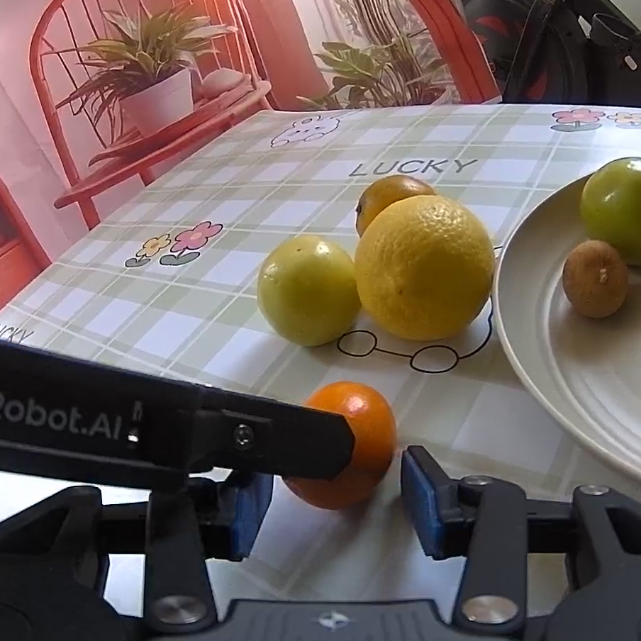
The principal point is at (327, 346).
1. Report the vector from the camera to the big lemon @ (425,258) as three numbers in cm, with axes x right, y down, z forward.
[3.2, -2.3, 17.9]
